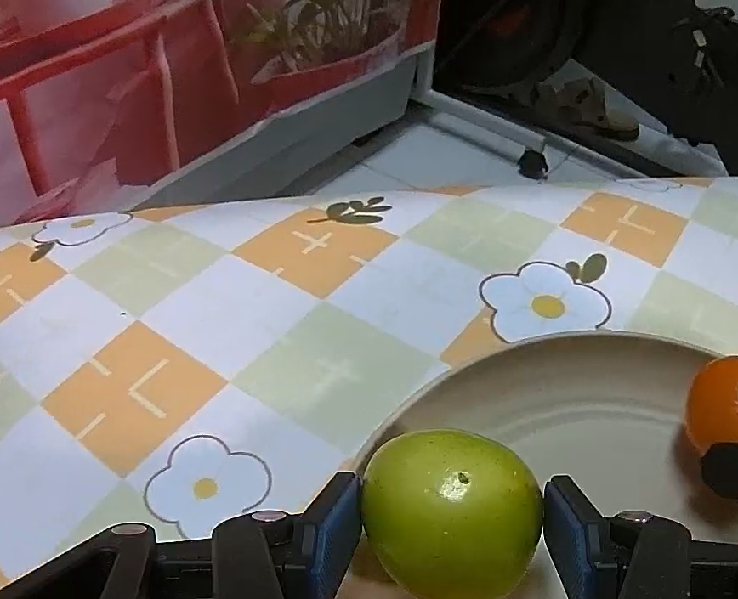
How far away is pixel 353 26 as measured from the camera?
3.167 feet

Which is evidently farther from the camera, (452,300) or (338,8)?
(338,8)

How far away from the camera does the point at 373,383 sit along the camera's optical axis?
0.775 ft

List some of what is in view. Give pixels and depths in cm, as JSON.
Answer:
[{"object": "green apple", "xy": [451, 517], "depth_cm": 13.1}]

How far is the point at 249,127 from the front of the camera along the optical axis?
2.967 feet

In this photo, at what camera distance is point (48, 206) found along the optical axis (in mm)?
681

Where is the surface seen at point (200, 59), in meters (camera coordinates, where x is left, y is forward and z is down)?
(0.224, 0.765, -0.309)

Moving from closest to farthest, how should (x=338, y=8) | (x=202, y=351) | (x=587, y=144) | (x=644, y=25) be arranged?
(x=202, y=351)
(x=338, y=8)
(x=644, y=25)
(x=587, y=144)

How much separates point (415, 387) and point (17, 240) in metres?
0.229

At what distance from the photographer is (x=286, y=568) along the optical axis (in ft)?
0.332

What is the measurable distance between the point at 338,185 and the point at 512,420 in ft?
3.236

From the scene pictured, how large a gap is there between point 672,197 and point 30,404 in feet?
1.118

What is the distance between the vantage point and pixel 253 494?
0.662 ft

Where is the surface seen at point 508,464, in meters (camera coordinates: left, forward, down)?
(-0.032, 0.141, 0.038)

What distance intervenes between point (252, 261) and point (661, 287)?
0.189m

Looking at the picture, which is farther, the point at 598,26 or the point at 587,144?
the point at 587,144

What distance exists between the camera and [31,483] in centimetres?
20.1

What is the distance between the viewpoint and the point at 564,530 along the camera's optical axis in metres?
0.119
